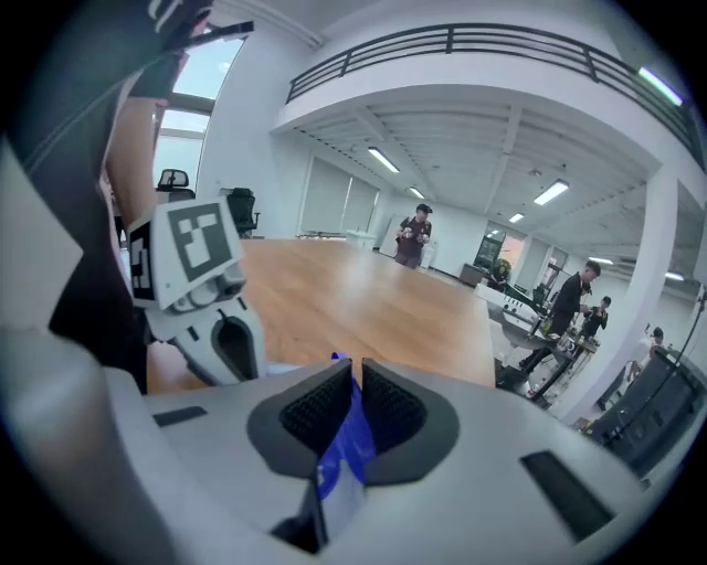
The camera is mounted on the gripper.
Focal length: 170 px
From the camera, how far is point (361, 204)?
Somewhere near 5968 mm.

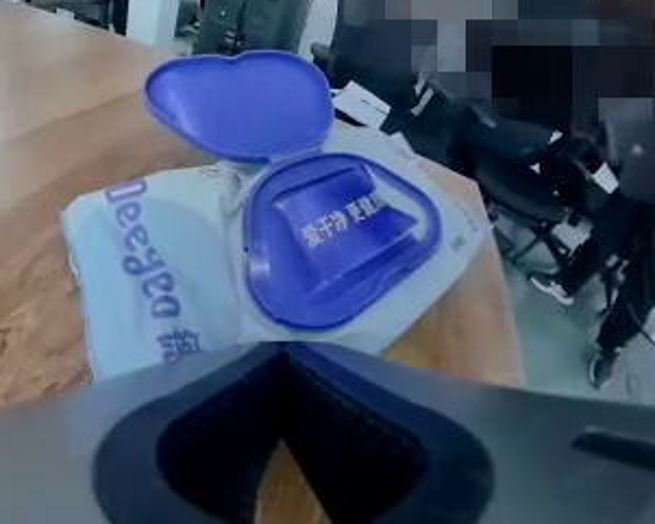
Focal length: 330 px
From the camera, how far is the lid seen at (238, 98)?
Somewhere near 165 mm.

